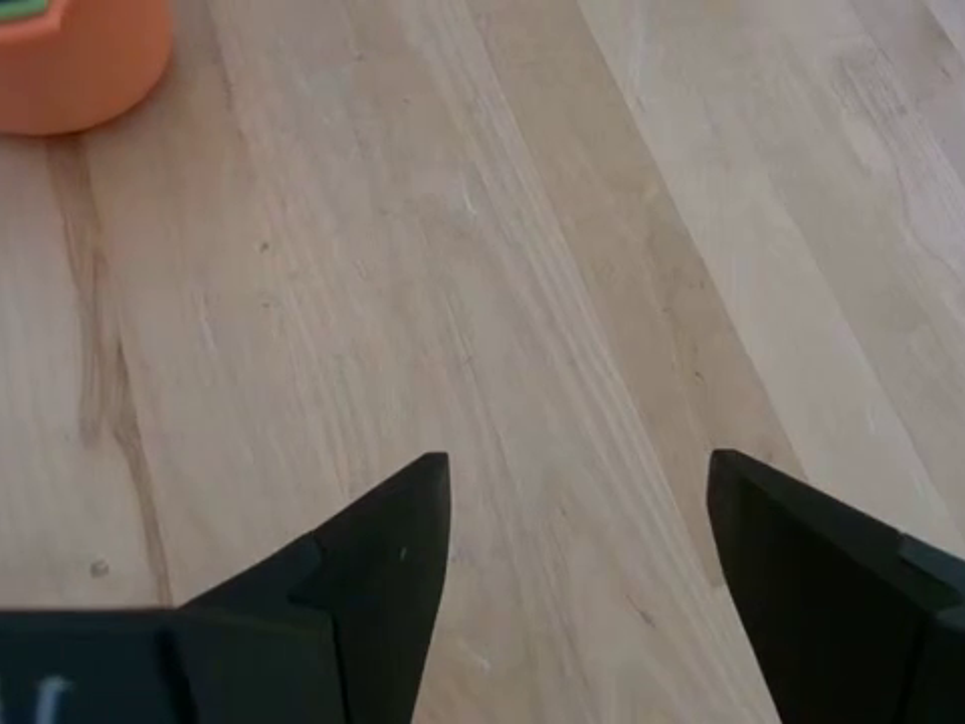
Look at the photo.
Looking at this frame, how far are the fingertips from the orange bowl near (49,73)? -> 16.9 centimeters away.
